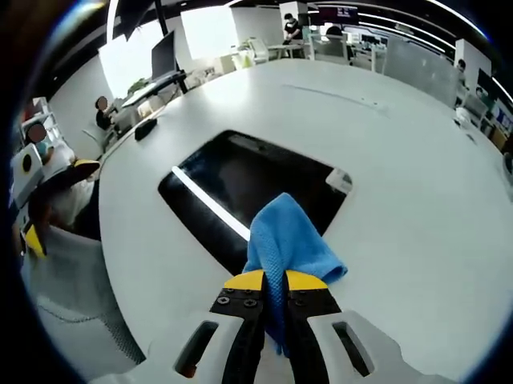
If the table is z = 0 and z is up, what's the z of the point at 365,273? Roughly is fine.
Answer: Measured up from the table, the point at 365,273 is at 0 cm.
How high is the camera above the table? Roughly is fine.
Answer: The camera is 15 cm above the table.
